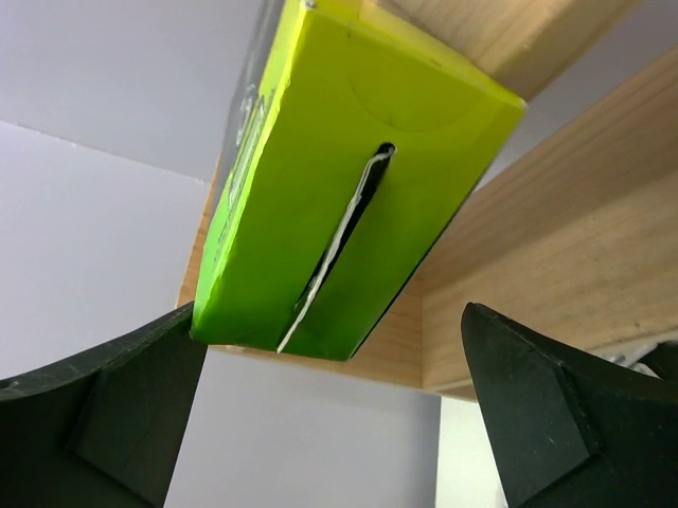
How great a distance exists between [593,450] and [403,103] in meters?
0.07

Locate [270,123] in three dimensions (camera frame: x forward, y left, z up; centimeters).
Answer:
(8.7, 1.4, 2.7)

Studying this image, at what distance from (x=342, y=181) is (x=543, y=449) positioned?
0.240 ft

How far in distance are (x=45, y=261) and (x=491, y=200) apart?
600 mm

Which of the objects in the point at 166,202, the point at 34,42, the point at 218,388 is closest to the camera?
the point at 34,42

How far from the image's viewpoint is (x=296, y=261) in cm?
10.6

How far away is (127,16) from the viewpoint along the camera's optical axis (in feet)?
1.47

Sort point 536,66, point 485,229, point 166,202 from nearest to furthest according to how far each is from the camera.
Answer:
point 536,66 → point 485,229 → point 166,202

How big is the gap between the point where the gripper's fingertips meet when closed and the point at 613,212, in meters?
0.25

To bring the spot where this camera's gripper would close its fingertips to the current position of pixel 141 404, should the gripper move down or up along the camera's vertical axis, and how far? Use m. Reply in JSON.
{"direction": "down", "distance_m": 0.017}

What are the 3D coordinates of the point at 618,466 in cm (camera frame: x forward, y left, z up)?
(6.5, -4.4, -3.4)

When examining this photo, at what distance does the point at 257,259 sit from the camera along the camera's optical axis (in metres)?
0.10

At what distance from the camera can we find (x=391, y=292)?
11.6cm

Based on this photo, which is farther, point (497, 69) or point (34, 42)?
point (34, 42)

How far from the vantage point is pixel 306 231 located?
3.99 inches

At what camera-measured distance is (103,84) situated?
1.784 ft

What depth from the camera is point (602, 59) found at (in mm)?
372

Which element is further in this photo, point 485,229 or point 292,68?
point 485,229

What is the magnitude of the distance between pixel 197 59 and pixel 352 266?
1.567 feet

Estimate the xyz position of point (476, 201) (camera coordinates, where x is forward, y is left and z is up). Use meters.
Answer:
(0.448, -0.150, 0.055)

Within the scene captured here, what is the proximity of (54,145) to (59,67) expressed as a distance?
16.0cm

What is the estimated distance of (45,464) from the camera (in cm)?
6.7

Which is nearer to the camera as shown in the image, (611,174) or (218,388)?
(611,174)

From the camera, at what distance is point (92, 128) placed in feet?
2.05

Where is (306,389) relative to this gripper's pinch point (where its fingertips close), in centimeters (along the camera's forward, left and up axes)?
(53.9, 4.7, -20.8)

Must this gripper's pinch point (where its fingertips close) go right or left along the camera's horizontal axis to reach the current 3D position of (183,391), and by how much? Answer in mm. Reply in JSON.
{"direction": "left", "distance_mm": 43}

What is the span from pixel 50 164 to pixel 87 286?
0.659 ft
